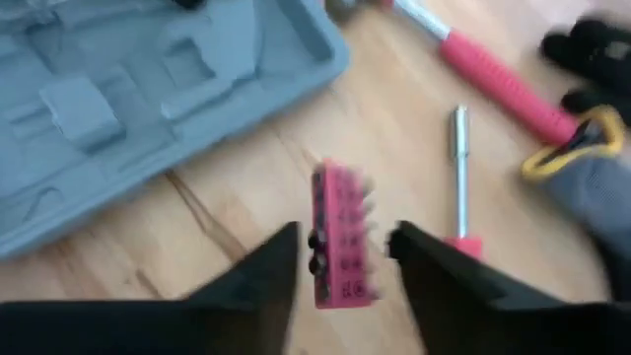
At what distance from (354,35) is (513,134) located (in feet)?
0.401

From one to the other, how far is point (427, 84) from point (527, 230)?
110 millimetres

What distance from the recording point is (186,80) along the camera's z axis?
6.51 inches

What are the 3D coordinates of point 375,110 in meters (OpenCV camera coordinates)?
(0.035, -0.041, 0.193)

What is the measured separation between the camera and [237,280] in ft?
0.215

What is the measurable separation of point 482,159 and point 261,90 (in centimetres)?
14.1

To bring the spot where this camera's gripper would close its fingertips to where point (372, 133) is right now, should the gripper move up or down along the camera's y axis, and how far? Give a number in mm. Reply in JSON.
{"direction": "up", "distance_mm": 45}

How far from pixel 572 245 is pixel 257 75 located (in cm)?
21.7

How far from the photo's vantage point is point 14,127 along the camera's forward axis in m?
0.146

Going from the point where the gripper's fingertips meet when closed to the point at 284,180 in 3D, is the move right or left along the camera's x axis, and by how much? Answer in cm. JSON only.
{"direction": "left", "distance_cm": 2.8}

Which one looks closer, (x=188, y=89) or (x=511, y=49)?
(x=188, y=89)

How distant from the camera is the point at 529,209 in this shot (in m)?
0.199

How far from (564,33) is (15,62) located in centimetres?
33.0

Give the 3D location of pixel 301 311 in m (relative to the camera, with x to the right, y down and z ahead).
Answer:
(-0.008, 0.066, 0.159)

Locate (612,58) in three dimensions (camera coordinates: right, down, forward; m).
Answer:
(0.196, -0.080, 0.211)

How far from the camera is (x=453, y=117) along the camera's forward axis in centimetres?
20.3

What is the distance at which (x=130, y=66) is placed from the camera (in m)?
0.163

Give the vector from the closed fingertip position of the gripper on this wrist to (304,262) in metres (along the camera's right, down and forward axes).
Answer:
(-0.017, 0.024, 0.056)

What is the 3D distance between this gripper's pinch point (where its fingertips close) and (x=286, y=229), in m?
0.023

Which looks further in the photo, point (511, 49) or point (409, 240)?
point (511, 49)

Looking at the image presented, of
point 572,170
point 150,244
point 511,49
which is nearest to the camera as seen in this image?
point 150,244

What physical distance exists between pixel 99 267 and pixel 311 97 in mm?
137

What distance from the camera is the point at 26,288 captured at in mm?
139

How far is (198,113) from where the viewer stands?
0.162 meters

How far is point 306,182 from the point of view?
0.175 m

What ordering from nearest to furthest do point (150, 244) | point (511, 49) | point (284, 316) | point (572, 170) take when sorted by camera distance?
point (284, 316)
point (150, 244)
point (572, 170)
point (511, 49)

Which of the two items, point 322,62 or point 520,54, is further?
point 520,54
